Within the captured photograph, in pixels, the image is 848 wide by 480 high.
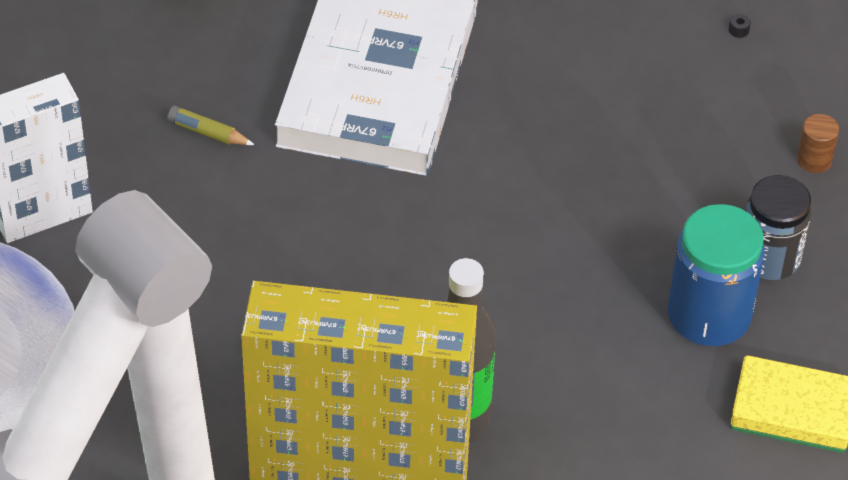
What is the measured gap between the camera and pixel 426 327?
7.511ft

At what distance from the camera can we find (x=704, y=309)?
2586 millimetres

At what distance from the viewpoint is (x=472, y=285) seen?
2.389 m

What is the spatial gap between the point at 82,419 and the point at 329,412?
15.58 inches

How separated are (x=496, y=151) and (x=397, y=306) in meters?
0.510

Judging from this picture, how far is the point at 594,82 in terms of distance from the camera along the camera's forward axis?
9.319 ft

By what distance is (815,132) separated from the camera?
8.973ft

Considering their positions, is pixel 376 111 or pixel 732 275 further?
pixel 376 111

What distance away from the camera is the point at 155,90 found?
2.822m

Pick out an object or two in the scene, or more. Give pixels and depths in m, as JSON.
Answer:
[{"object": "jar", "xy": [716, 275], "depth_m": 2.547}, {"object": "cylinder", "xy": [817, 143], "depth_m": 2.734}]

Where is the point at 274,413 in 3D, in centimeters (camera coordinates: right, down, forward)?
(-13.0, 15.1, 236.8)

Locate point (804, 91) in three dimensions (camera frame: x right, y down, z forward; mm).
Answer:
(398, -155, 2839)

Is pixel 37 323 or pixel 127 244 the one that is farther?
pixel 37 323

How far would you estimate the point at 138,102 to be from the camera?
2811 mm

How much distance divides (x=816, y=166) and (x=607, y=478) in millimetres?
435

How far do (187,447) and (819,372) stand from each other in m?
0.708

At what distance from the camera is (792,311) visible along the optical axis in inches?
104.89

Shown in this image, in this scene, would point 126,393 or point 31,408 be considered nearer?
point 31,408
